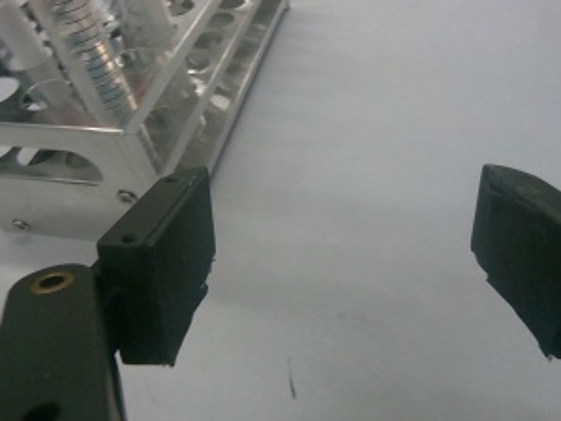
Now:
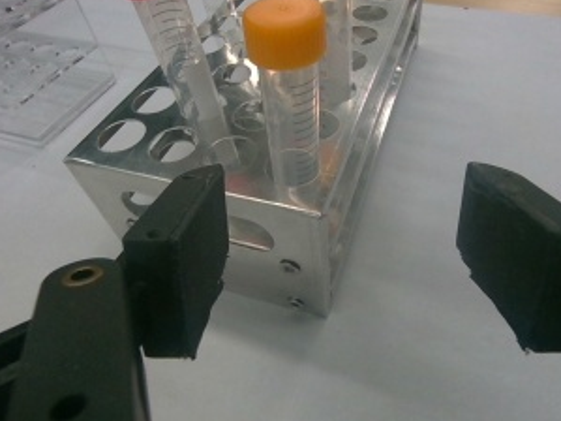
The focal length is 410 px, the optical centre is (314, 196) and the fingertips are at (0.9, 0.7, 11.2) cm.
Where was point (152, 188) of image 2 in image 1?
out of view
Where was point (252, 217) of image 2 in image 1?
[69, 147]
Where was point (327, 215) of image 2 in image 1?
[136, 134]
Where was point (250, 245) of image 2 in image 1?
[82, 181]
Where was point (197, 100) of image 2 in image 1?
[13, 49]
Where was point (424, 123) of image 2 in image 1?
[291, 74]
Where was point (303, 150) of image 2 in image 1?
[98, 71]
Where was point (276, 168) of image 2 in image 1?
[83, 96]
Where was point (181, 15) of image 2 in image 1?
out of view
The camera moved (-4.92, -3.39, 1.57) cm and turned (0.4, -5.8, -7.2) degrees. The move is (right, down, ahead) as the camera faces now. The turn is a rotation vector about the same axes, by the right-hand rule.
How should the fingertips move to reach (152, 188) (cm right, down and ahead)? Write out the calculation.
Match in image 1: out of view, so can't triangulate
Depth by eye ~ 14.7 cm
Right of the camera = (x - centre x) * depth / focal length = (152 - 314) * 14.7 / 410 = -5.8 cm
Down from the camera = (y - centre y) * depth / focal length = (188 - 196) * 14.7 / 410 = -0.3 cm
From the fingertips = (right, down, depth) - fingertips = (-5.8, -0.3, 14.7) - (0.9, 0.7, 11.2) = (-6.7, -1.0, 3.5) cm
Would the fingertips close on that exact spot? no
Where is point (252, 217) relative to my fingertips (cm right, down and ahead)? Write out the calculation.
Match in image 1: (69, 147)
Lens distortion: small
With the camera's turn undone = (69, 147) rotated by (-0.4, 5.8, 7.2) degrees = (130, 126)
Disparity in x = 130 - 252 = -122 px
Pixels from centre = 130 - 314 = -184 px
Depth = (focal length * move right - pixels from centre * move ahead) / disparity = (410 * (-4.92) - (-184) * 1.57) / (-122) = (-2017.2 - (-288.88)) / (-122) = -1728.32 / (-122) = 14.2 cm
Right of the camera = (x - centre x) * depth / focal length = (252 - 314) * 14.2 / 410 = -2.1 cm
Down from the camera = (y - centre y) * depth / focal length = (217 - 196) * 14.2 / 410 = 0.7 cm
From the fingertips = (right, down, depth) - fingertips = (-2.1, 0.7, 14.2) - (0.9, 0.7, 11.2) = (-3.0, 0.0, 3.0) cm
Would the fingertips close on that exact spot? no
